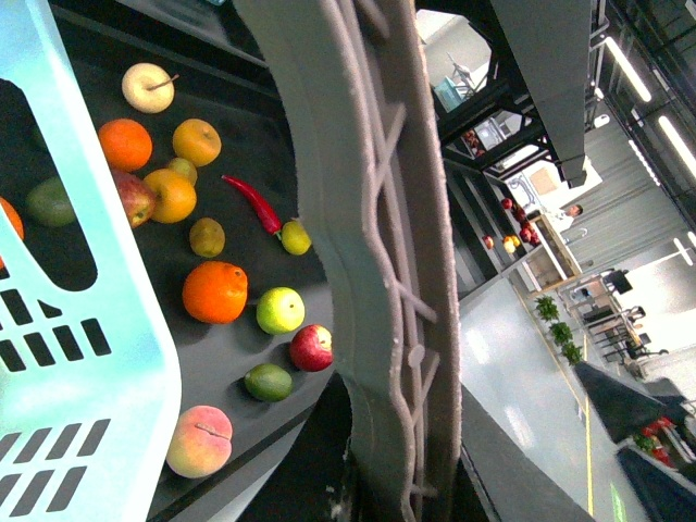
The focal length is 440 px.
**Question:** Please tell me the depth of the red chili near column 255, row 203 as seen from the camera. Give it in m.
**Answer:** 0.868 m from the camera.

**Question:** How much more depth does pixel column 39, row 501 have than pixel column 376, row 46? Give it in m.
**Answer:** 0.139 m more distance.

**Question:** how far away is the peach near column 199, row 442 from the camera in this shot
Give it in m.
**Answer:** 0.495 m.

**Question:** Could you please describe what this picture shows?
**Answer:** A wrist or gripper camera view shows assorted fruit and a chili on a dark surface beside a pale turquoise slotted plastic item, with a large grey gripper part in front and a bright indoor workspace behind.

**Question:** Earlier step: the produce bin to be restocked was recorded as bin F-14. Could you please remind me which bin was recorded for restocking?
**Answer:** Bin F-14

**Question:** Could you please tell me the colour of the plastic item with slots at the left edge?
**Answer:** Pale turquoise

